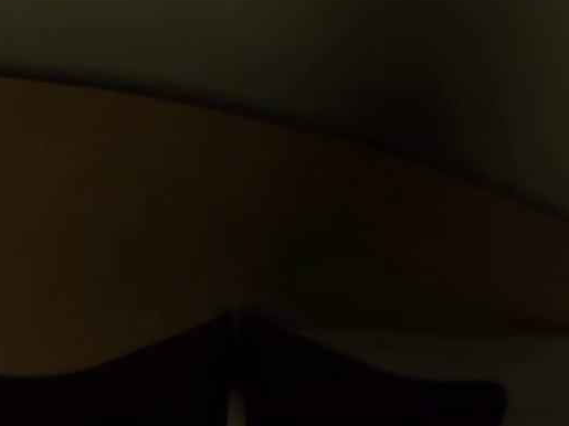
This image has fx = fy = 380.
In this image, is the spot at (424, 266) over 40 centimeters away from the camera? -> no
Looking at this photo, what's the depth of the spot at (106, 147) (centimeters)? No need to be exact. -> About 18 centimeters.
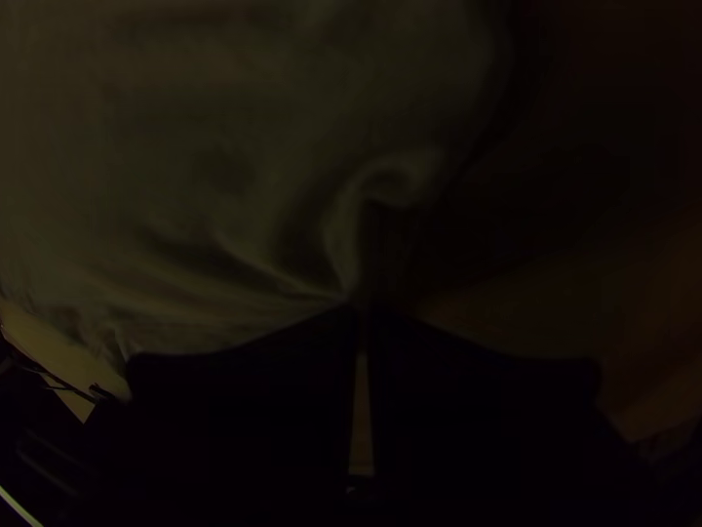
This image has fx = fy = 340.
In this image, is the spot at (632, 203) over 3 centimeters away from the camera? -> yes
Looking at this photo, what's the depth of the spot at (535, 297) (centimeters)? No need to be exact. -> About 11 centimeters.
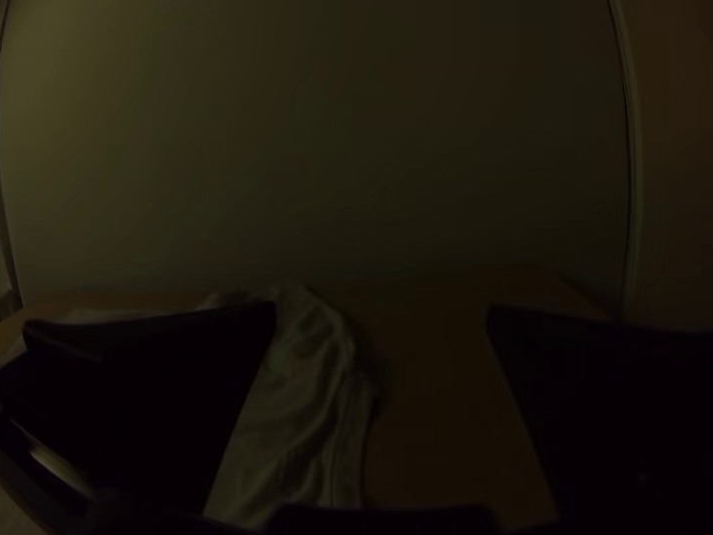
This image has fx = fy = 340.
In this image, is the spot at (177, 303) over 90 centimeters away from the camera? -> no
Looking at this photo, what's the depth of the spot at (502, 66) (centimeters)? No need to be exact. -> About 47 centimeters.
